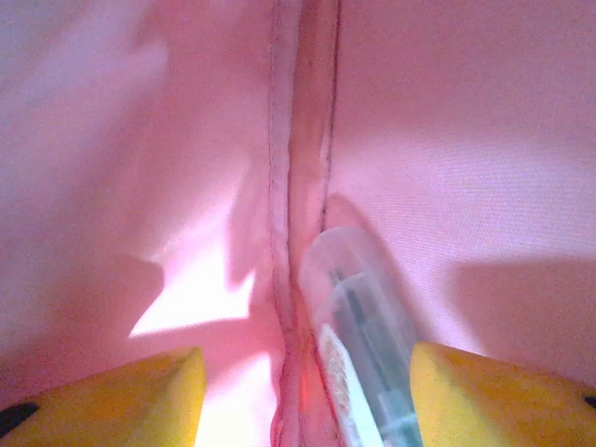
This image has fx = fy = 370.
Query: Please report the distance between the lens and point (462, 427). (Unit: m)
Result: 0.065 m
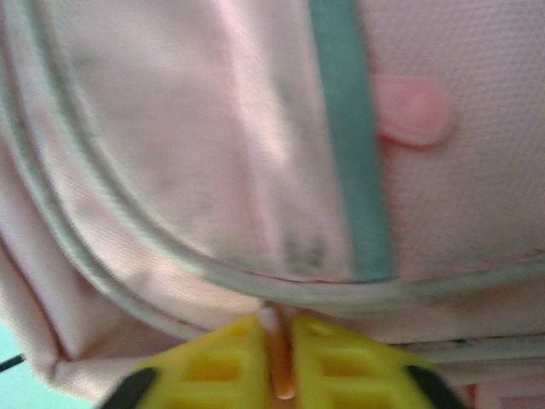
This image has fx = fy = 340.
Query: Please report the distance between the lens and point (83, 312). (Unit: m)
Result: 0.099 m
